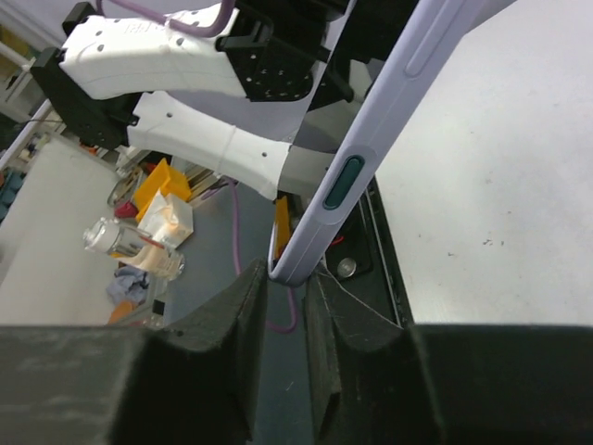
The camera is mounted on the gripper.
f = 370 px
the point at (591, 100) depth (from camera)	41 cm
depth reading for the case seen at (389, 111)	9 cm
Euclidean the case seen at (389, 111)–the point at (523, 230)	38 cm
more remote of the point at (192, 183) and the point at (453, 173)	the point at (192, 183)
